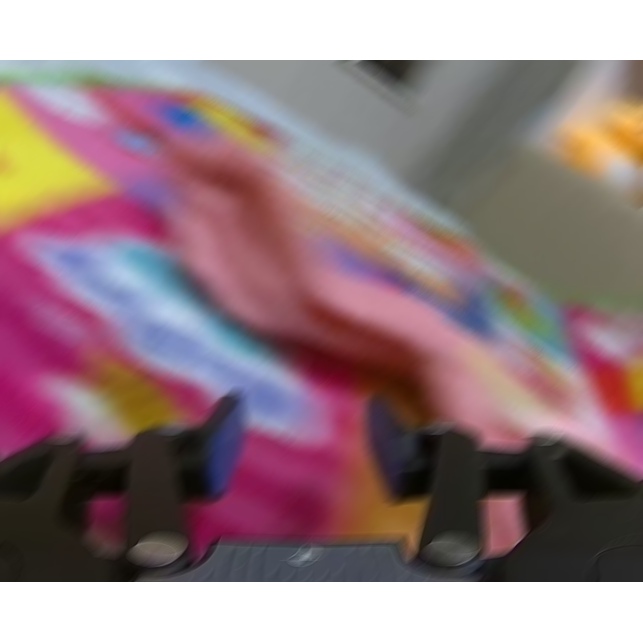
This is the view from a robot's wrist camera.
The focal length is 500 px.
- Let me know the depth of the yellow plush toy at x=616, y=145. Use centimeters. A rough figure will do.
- 115cm
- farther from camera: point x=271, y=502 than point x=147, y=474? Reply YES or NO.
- YES
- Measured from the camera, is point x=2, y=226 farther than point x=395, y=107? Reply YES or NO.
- NO
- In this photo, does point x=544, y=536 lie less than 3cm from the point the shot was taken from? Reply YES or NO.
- NO
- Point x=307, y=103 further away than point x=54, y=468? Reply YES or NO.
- YES
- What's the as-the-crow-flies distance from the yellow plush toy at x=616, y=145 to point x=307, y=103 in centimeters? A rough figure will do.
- 122cm
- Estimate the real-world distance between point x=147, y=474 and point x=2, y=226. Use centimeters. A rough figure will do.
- 16cm
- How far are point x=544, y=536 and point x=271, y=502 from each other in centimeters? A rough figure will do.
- 11cm
